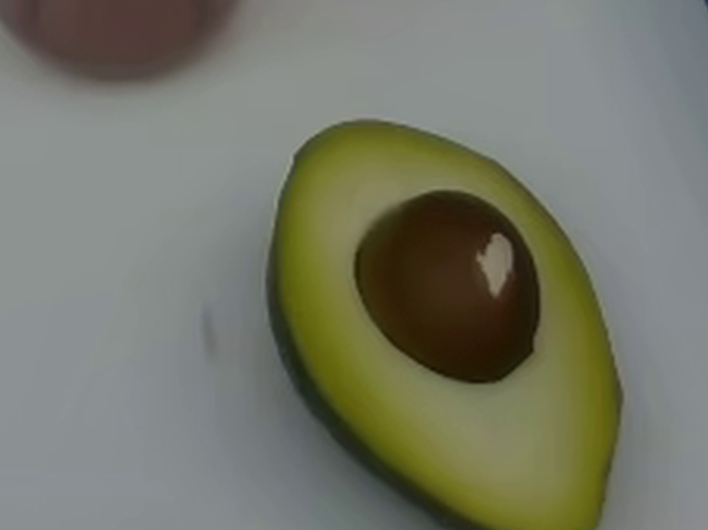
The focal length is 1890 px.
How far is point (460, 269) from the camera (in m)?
0.348
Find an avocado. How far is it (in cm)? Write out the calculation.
Pixel: (435, 303)
Edges: (291, 173), (602, 484)
Size in pixels = √((602 - 291)² + (484 - 173)²) = 440 px
Real size ≈ 8.1 cm
Distance from the camera = focal length × real size / size in pixels = 1890 × 8.1 / 440 = 34.8 cm
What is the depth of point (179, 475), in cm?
37.3
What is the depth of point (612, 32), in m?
0.435
